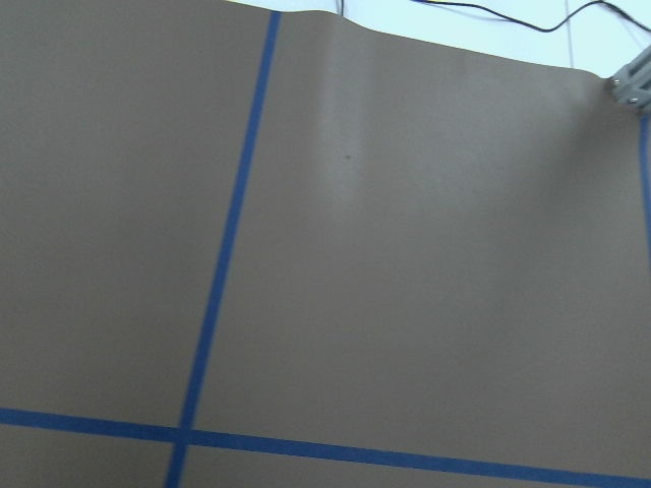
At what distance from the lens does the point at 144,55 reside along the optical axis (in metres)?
0.43

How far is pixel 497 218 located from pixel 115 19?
15.68 inches

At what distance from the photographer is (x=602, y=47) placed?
26.76 inches

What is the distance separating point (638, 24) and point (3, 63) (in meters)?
0.82

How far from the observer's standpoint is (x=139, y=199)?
1.259 feet

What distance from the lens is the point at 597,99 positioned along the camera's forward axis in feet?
1.64

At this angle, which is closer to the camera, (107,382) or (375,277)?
(107,382)

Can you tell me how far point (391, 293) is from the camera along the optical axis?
394 millimetres

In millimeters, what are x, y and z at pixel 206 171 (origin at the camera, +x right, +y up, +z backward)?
(-101, 64, -402)

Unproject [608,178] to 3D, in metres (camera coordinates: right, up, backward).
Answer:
(0.283, 0.068, -0.470)

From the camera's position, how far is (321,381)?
36.1cm

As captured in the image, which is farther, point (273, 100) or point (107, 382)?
point (273, 100)

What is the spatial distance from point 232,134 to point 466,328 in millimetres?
262

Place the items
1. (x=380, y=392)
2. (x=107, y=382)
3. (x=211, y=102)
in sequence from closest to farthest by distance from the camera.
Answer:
1. (x=107, y=382)
2. (x=380, y=392)
3. (x=211, y=102)

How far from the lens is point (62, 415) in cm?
32.5

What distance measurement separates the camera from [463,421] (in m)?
0.37

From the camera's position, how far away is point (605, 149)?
0.48 meters

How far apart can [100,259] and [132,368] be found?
8.8 cm

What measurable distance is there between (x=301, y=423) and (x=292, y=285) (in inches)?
4.14

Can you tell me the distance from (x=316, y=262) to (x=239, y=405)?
125 millimetres

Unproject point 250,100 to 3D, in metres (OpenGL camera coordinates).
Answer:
(-0.068, 0.133, -0.432)

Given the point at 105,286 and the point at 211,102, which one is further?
the point at 211,102

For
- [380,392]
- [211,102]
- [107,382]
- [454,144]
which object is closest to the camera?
[107,382]
